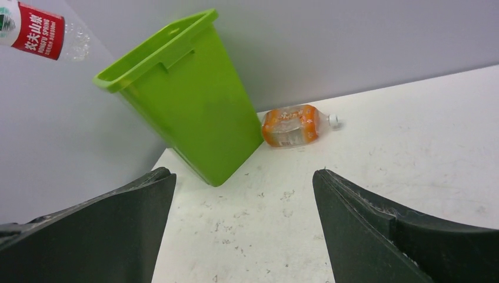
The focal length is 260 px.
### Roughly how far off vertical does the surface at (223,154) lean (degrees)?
3

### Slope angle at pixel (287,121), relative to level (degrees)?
6

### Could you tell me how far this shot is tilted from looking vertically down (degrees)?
56

